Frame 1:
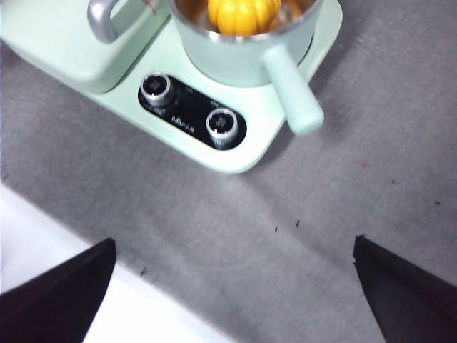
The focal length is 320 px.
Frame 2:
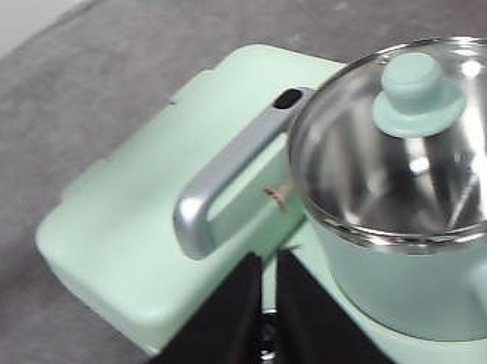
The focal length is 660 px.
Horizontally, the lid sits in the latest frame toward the right.
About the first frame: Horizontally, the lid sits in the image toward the left.
